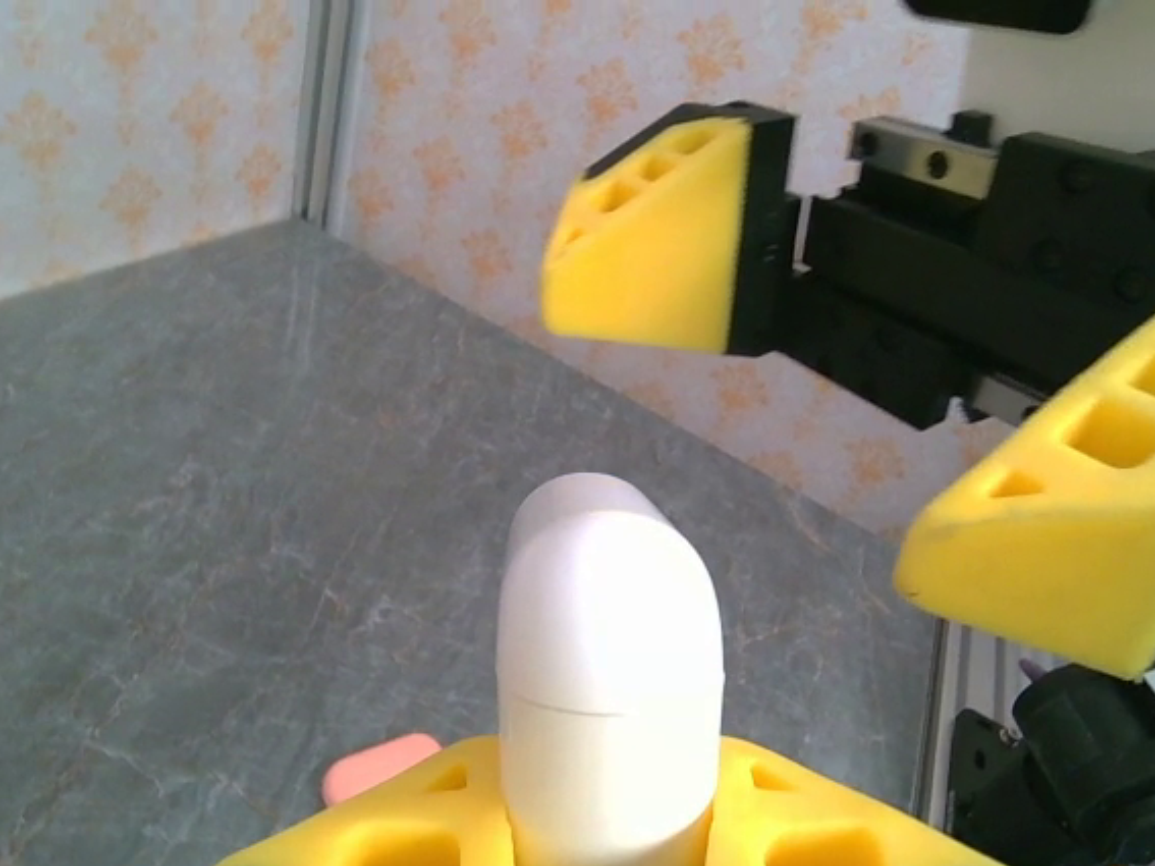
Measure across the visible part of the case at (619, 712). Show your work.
Real size ≈ 2.0 cm
Edge pixels: (498, 712), (722, 712)
Size in pixels = 722 - 498 = 224 px
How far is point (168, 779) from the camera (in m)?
0.358
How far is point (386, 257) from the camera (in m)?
0.847
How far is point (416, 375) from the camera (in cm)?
65.9
